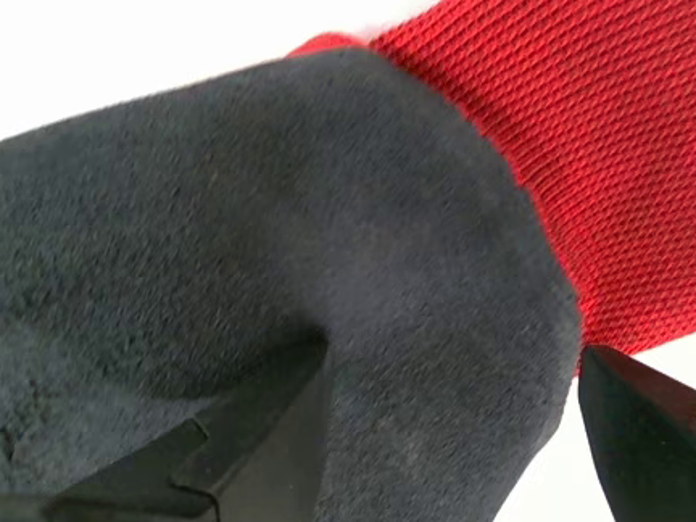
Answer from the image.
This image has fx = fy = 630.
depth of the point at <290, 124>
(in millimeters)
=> 101 millimeters
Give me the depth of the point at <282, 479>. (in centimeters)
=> 7.6 centimeters
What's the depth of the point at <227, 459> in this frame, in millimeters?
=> 64 millimeters
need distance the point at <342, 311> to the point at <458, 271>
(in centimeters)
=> 2.2 centimeters
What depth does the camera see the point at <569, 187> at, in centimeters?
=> 11.5 centimeters
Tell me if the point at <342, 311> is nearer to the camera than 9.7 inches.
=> yep
